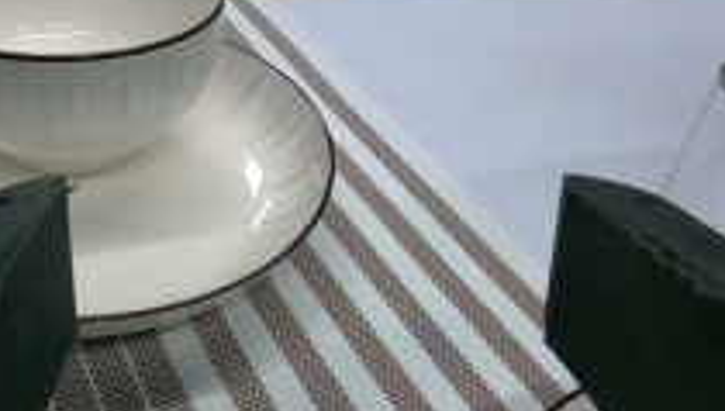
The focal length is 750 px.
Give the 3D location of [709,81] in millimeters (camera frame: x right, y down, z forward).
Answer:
(204, -75, 477)

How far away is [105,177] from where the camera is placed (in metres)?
0.272

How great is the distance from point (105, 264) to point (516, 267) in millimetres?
153

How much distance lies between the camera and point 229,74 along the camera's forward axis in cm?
31.4

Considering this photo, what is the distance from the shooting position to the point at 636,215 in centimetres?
9.4

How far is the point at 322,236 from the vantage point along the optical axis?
0.938 ft

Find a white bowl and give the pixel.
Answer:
(53, 43)

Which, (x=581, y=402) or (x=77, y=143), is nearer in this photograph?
(x=581, y=402)

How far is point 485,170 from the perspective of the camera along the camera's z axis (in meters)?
0.346

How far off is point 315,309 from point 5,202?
0.578 feet

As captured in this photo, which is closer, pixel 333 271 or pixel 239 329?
pixel 239 329

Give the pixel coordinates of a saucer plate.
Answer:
(212, 184)

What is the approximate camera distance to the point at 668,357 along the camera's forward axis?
0.278 ft

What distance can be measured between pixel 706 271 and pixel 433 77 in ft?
1.098

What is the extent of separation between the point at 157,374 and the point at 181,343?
14mm

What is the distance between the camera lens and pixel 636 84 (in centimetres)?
45.1

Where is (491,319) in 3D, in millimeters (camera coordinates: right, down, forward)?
(44, 40, 274)

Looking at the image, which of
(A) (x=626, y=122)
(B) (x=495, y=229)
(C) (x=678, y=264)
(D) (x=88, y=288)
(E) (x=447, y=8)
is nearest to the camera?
(C) (x=678, y=264)

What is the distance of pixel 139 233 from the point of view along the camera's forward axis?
257 millimetres
